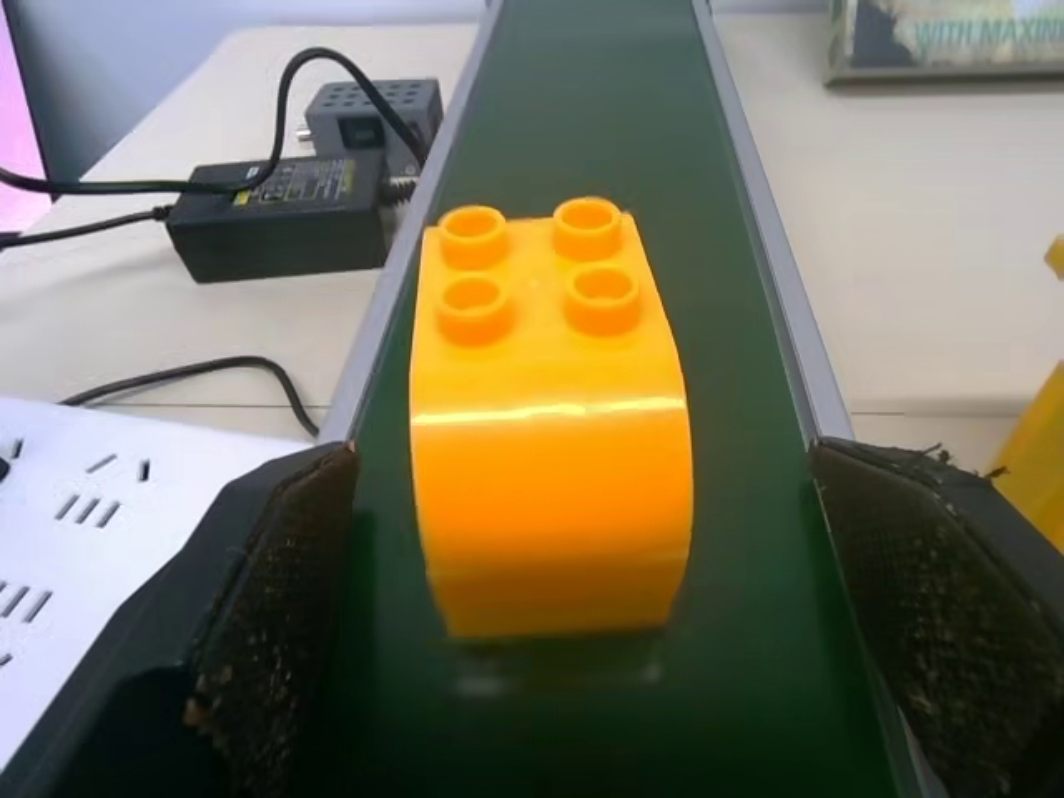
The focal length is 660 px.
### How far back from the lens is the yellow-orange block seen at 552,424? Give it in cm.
7 cm

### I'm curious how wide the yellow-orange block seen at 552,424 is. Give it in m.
0.03 m

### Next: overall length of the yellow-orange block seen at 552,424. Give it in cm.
6 cm

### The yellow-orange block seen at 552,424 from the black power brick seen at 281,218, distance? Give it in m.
0.22 m

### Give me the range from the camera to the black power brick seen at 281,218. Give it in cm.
26 cm

